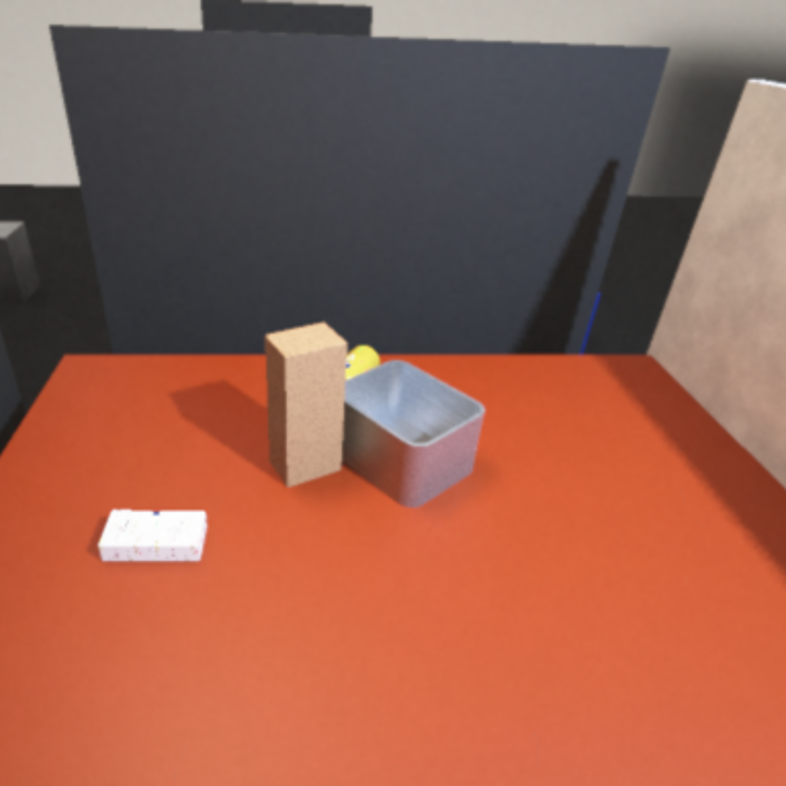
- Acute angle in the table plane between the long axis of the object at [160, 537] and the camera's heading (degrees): 81
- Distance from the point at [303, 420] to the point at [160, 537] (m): 0.208
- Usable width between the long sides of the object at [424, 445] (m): 0.126
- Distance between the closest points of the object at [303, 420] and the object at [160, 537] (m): 0.114
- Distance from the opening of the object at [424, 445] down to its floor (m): 0.091
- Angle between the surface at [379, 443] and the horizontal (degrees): 90
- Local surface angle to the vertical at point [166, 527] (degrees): 90
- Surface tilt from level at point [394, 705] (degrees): 0
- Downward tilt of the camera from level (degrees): 33
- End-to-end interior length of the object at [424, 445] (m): 0.156
